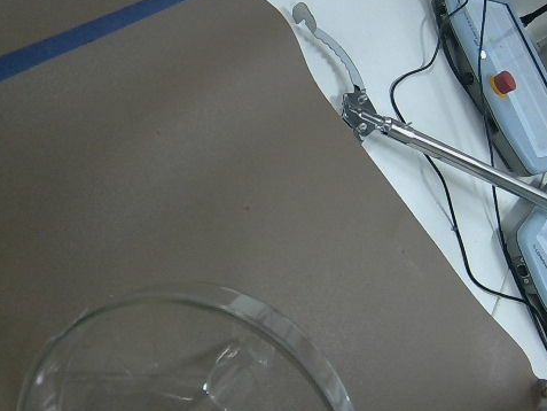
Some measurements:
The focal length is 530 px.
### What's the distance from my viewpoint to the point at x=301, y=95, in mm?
about 344 mm

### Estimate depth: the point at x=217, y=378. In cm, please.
about 23.9 cm

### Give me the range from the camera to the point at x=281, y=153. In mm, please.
about 317 mm

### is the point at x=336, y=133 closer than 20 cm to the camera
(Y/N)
N

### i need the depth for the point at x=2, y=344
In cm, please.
about 19.6 cm

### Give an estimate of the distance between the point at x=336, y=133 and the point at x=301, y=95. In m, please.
about 0.035 m

